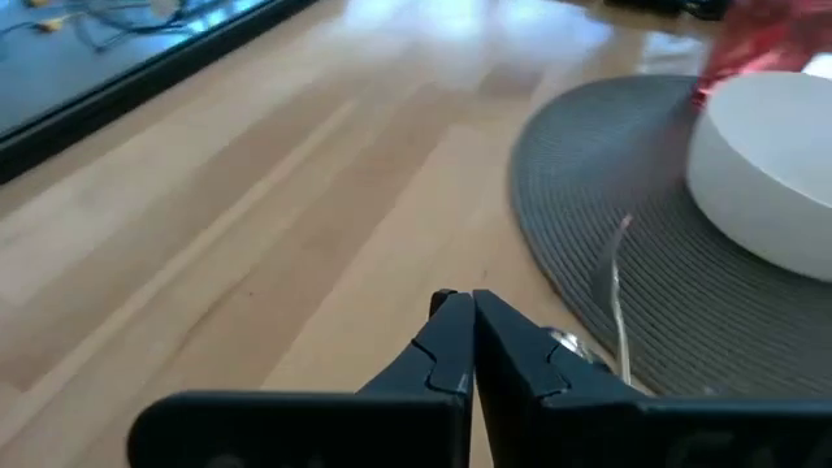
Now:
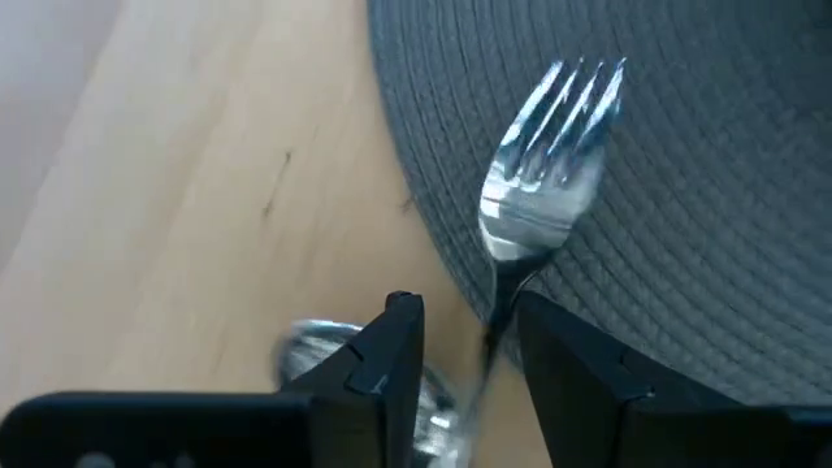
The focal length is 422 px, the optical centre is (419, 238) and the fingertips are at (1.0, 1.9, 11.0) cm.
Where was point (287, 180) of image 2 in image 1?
[486, 282]
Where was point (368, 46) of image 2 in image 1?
[512, 213]
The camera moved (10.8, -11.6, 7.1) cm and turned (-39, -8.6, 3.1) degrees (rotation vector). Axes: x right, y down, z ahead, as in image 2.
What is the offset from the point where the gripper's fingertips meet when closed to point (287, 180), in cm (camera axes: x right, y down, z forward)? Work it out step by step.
Match in image 1: (486, 282)
Lens distortion: small
Without the rotation = (486, 282) rotated by (39, 8.6, -3.1) degrees = (569, -49)
Parallax in x = 569 - 287 = 282 px
Pixels from centre = 569 - 419 = 150 px
Depth = (focal length * move right - pixels from centre * move ahead) / parallax = (422 * 10.8 - 150 * 7.1) / 282 = (4557.6 - 1065) / 282 = 3492.6 / 282 = 12.4 cm
Right of the camera = (x - centre x) * depth / focal length = (287 - 419) * 12.4 / 422 = -3.9 cm
Down from the camera = (y - centre y) * depth / focal length = (180 - 238) * 12.4 / 422 = -1.7 cm
Offset = (right, down, depth) - fingertips = (-3.9, -1.7, 12.4) - (1.0, 1.9, 11.0) = (-4.9, -3.6, 1.4) cm
Between the fingers? no
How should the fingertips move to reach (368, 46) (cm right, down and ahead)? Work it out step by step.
Match in image 1: (512, 213)
Lens distortion: small
Without the rotation = (512, 213) rotated by (39, 8.6, -3.1) degrees = (621, -172)
Parallax in x = 621 - 368 = 253 px
Pixels from centre = 621 - 419 = 202 px
Depth = (focal length * move right - pixels from centre * move ahead) / parallax = (422 * 10.8 - 202 * 7.1) / 253 = (4557.6 - 1434.2) / 253 = 3123.4 / 253 = 12.3 cm
Right of the camera = (x - centre x) * depth / focal length = (368 - 419) * 12.3 / 422 = -1.5 cm
Down from the camera = (y - centre y) * depth / focal length = (46 - 238) * 12.3 / 422 = -5.6 cm
Offset = (right, down, depth) - fingertips = (-1.5, -5.6, 12.3) - (1.0, 1.9, 11.0) = (-2.5, -7.5, 1.3) cm
Between the fingers? no
